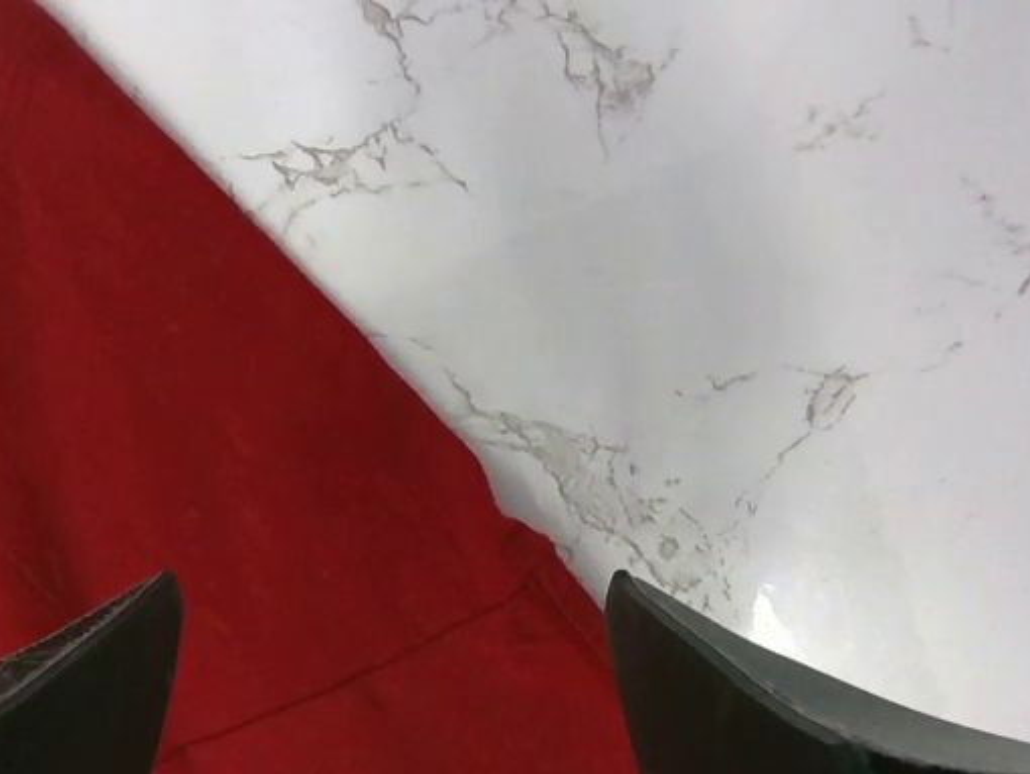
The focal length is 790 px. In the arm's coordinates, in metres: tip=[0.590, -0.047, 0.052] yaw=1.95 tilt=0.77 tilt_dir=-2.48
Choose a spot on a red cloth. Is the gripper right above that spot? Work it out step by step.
Red cloth: at (65, 384)
Going straight down, the gripper lands at: (424, 563)
Gap right in the image: about -0.090 m
Gap up in the image: about 0.040 m
Image right, in the arm's axes = (cos(yaw), sin(yaw)) = (cos(1.95), sin(1.95)) = (-0.370, 0.929)
Image up, in the arm's axes = (-sin(yaw), cos(yaw)) = (-0.929, -0.370)
Move = gap right * image right + gap up * image up = -0.090 * (-0.370, 0.929) + 0.040 * (-0.929, -0.370) = (-0.004, -0.098) m
Target = tip + move = (0.590, -0.047) + (-0.004, -0.098) = (0.586, -0.145) m
Distance to move = sqrt((-0.004)^2 + (-0.098)^2) = 0.098 m
Lined up (within 0.02 m)? 0.098 >= 0.02, so no
